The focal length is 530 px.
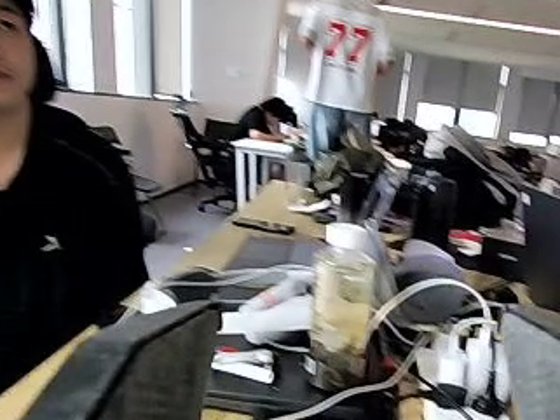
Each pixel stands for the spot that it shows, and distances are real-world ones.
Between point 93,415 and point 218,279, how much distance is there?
755mm

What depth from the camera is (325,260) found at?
0.551 metres

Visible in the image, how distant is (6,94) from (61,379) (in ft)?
3.051

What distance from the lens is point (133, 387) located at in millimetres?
68

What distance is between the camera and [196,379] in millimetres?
89

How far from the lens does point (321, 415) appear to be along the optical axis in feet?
1.759

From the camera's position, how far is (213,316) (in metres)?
0.097

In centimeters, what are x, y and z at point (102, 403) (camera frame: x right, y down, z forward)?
(-2.1, 2.3, 6.3)

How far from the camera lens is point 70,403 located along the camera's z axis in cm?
6.4

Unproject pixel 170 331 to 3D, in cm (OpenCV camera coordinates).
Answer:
(-1.6, 1.8, 7.9)

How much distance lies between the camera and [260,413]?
54.6 centimetres

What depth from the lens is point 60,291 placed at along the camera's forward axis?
0.995 meters

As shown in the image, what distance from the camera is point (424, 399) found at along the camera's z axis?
563mm

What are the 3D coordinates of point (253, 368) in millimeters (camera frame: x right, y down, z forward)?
(-32, 182, 600)
